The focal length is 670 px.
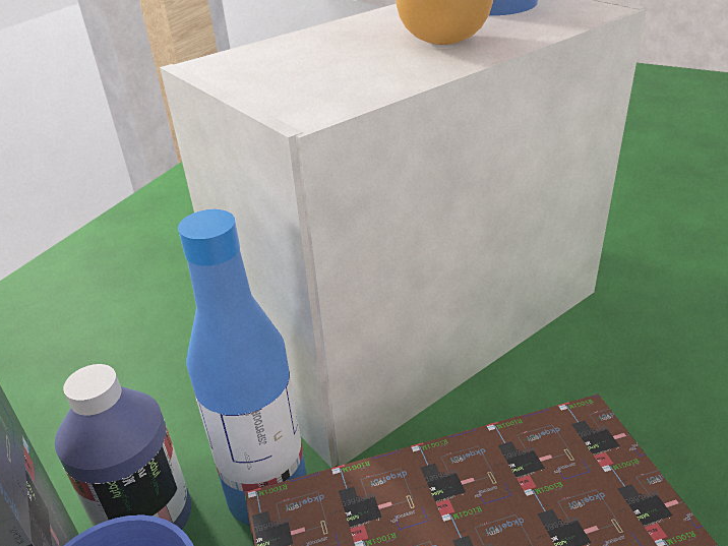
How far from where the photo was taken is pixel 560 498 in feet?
1.363

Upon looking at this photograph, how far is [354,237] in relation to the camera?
0.409 metres

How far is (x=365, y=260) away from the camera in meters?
0.425

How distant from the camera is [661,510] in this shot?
1.327ft

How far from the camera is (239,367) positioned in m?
0.389

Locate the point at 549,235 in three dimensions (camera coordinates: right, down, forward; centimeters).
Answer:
(15.4, -3.1, 55.7)

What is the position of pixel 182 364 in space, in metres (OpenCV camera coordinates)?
(-0.164, 0.083, 0.611)

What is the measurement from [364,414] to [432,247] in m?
0.136

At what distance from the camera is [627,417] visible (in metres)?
0.532

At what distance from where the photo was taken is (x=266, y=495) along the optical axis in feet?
1.412

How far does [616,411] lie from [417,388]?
16.2 cm

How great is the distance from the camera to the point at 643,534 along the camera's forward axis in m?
0.393

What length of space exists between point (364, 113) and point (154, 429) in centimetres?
23.4

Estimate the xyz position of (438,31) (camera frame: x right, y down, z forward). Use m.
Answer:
(0.048, -0.156, 0.434)

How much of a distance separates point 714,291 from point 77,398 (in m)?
0.573

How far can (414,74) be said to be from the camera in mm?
416

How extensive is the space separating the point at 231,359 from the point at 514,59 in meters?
0.259
